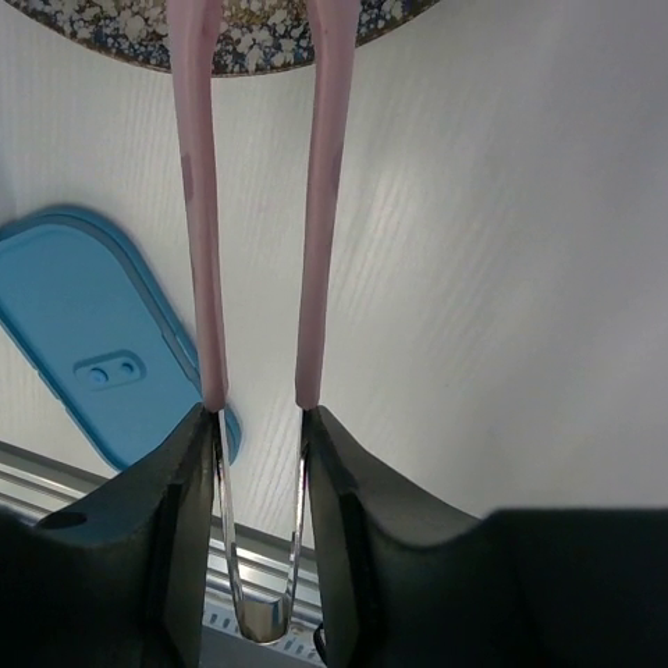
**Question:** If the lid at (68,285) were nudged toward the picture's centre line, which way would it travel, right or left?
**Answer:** Right.

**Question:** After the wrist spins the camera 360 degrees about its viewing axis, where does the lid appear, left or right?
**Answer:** Left.

